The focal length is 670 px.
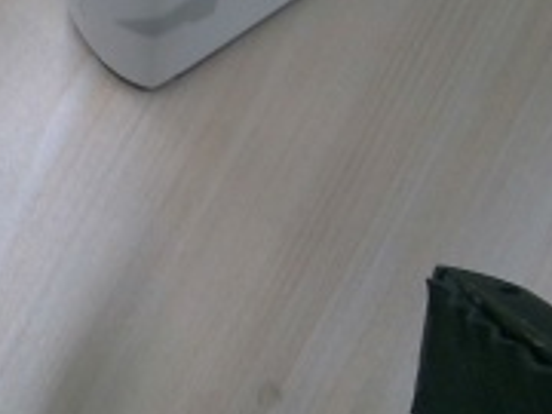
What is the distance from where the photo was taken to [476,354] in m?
0.089

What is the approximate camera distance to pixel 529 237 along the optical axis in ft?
0.609

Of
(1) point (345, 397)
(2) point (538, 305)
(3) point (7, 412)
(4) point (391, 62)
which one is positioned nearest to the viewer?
(2) point (538, 305)

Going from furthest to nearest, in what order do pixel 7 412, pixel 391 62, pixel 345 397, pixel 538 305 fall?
pixel 391 62 → pixel 345 397 → pixel 7 412 → pixel 538 305

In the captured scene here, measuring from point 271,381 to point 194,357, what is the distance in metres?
0.019

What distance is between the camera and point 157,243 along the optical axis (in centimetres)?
16.2

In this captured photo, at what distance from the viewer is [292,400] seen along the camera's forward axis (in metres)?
0.162

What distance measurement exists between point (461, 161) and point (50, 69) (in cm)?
10.8

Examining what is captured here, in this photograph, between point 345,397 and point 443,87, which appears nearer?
point 345,397

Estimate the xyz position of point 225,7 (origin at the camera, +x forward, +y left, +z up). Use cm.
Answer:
(15.6, 1.2, 4.5)

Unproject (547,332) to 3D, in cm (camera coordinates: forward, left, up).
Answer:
(8.2, -3.0, -1.4)

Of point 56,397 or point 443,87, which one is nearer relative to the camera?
point 56,397

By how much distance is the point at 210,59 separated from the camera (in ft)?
0.576

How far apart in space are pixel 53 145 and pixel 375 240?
84 mm

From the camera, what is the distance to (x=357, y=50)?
18.6cm

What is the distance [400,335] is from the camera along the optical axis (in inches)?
6.77

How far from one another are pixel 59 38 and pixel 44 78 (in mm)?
11

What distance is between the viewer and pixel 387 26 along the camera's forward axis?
7.46 inches

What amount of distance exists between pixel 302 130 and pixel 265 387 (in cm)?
6.6

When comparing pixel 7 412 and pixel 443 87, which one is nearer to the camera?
pixel 7 412

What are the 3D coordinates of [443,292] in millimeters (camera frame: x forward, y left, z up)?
(98, -22, -12)

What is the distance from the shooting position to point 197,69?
0.174m

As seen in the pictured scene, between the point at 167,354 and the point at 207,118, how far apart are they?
60 millimetres
